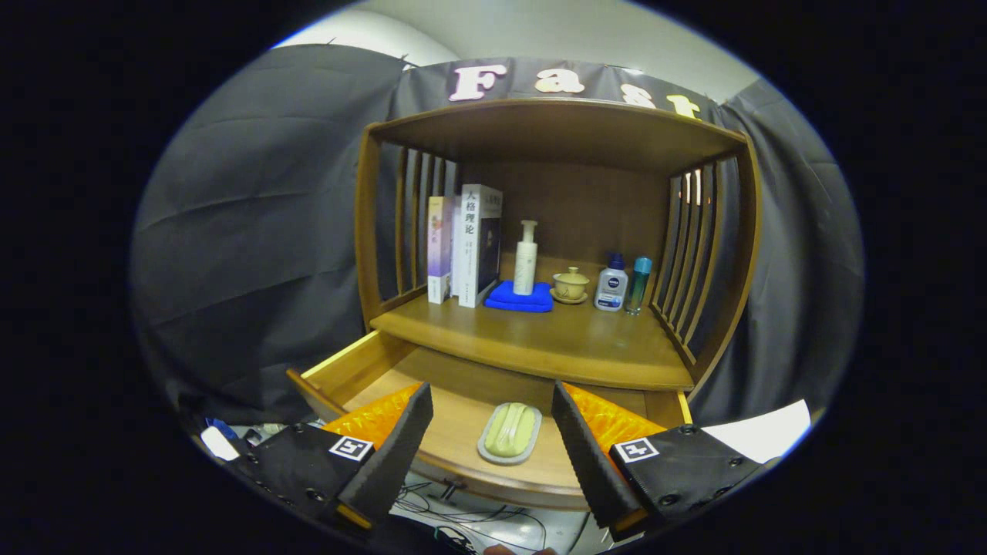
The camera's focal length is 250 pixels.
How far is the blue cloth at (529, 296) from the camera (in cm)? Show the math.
Physical size ≈ 12.6 cm
Opposite edges: (489, 294), (552, 298)
Size in pixels = √((552 − 489)² + (298 − 294)²) = 63 px
Depth = focal length × physical size / size in pixels = 250 × 12.6 / 63 = 50.0 cm
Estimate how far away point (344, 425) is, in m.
0.080
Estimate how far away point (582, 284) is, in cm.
52.1
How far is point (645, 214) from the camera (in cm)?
50.1
